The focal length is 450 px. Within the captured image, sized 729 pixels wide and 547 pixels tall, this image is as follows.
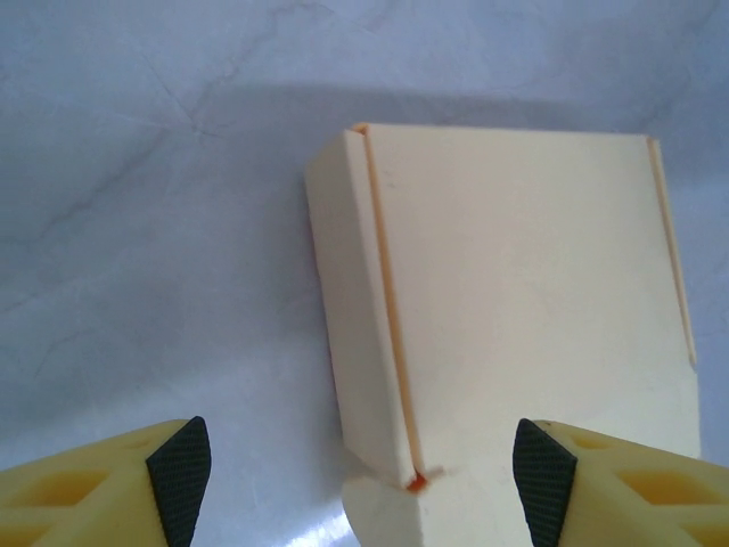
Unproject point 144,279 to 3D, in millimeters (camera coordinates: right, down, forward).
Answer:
(-66, 1, 136)

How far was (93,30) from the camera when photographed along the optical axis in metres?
0.136

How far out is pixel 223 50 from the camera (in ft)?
0.504

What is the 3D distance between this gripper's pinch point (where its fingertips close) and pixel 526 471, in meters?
0.033

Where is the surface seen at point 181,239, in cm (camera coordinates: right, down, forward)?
(-5.6, -1.1, 14.2)

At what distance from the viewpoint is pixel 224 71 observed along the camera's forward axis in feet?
0.503

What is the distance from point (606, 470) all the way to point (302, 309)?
0.358 ft

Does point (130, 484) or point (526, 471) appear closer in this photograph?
point (130, 484)

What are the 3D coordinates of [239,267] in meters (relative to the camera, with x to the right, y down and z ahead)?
(-0.040, -0.003, 0.150)

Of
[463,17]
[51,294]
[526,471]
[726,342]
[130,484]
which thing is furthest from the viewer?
[726,342]

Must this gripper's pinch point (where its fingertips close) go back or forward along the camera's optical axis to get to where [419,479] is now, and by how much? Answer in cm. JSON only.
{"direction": "forward", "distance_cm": 3.1}

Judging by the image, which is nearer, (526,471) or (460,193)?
(526,471)

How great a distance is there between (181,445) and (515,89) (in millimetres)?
213

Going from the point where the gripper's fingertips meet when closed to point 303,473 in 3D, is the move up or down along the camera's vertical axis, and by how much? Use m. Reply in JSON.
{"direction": "down", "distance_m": 0.033}

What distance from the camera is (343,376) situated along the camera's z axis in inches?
5.99

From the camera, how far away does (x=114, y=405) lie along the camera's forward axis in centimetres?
13.0

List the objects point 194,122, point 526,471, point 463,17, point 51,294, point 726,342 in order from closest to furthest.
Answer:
1. point 526,471
2. point 51,294
3. point 194,122
4. point 463,17
5. point 726,342

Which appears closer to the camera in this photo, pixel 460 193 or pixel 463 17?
pixel 460 193

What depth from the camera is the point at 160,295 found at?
138mm

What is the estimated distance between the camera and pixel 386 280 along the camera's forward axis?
4.94 inches

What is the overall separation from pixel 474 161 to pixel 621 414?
0.105 metres

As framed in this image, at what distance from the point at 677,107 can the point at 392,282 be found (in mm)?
272

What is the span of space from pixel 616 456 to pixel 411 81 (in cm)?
16.3

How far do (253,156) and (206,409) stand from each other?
8.6cm

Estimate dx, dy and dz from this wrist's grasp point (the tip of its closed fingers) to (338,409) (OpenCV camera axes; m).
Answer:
(-0.008, 0.013, 0.068)

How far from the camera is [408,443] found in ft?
0.406

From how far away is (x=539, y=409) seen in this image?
0.471 feet
